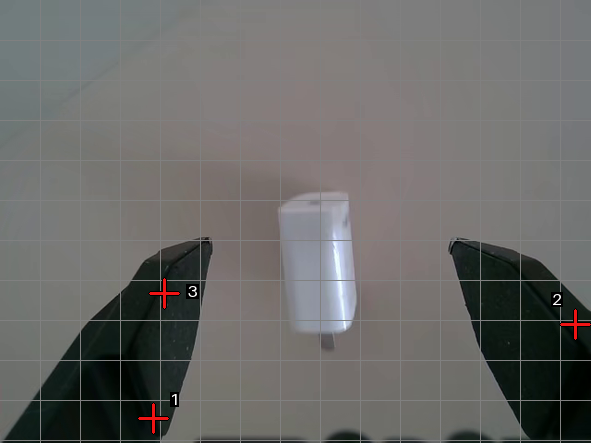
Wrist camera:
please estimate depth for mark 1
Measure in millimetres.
Looks like 66 mm.
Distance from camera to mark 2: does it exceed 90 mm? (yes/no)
no
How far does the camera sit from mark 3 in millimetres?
71 mm, roughly.
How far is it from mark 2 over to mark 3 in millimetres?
approx 74 mm
